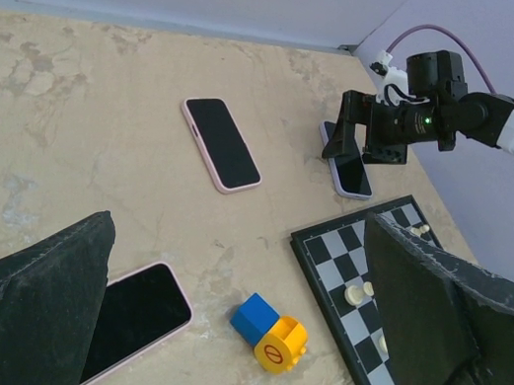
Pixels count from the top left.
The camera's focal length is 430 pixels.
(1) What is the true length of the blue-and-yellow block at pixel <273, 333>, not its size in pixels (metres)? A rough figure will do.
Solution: It's 0.08 m long.
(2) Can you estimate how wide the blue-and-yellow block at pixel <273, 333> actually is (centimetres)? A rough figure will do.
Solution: roughly 5 cm
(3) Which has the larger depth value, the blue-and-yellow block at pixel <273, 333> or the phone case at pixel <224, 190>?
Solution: The phone case sits farther back.
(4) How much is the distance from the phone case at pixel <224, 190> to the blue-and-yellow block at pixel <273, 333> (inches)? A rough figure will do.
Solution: Estimated: 8 in.
